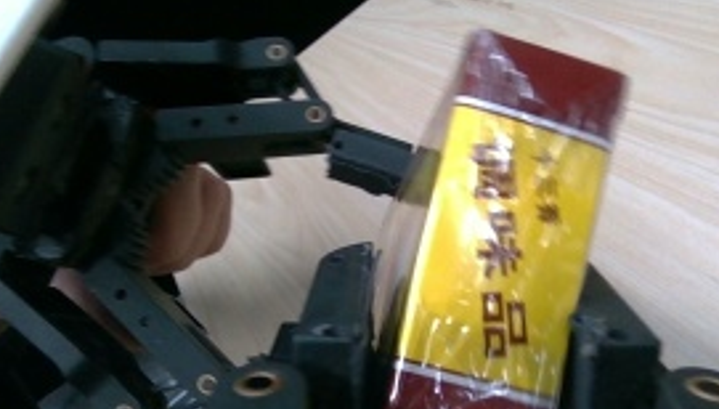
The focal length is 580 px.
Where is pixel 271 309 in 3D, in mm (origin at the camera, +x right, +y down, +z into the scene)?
(-42, 51, 280)

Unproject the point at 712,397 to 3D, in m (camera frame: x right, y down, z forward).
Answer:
(0.042, 0.023, 0.064)

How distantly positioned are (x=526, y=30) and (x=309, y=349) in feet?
1.00

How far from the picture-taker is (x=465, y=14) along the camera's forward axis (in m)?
0.39

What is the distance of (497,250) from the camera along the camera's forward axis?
0.08m

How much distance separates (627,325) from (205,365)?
0.11 metres

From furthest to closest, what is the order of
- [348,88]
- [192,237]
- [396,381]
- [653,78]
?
[348,88], [653,78], [192,237], [396,381]

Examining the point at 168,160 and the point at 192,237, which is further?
the point at 192,237

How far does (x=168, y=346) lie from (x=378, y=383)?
87 mm

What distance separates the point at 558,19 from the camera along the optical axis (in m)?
0.33

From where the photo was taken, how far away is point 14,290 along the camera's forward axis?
151 mm

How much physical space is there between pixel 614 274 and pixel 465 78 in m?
0.14

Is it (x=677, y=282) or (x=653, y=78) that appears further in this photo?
(x=653, y=78)

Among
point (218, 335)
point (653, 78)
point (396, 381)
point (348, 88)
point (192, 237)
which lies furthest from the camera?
point (348, 88)

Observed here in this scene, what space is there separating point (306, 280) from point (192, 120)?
0.432 ft

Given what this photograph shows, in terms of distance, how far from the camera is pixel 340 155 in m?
0.17

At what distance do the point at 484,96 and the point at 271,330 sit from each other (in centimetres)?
20.7

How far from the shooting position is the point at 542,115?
0.08 meters

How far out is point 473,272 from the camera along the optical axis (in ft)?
0.26

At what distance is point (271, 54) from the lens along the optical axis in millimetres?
173

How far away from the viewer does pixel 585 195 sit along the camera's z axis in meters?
0.08

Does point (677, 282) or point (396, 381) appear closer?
point (396, 381)

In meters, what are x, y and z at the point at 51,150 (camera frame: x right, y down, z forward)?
(-0.080, -0.014, 0.155)
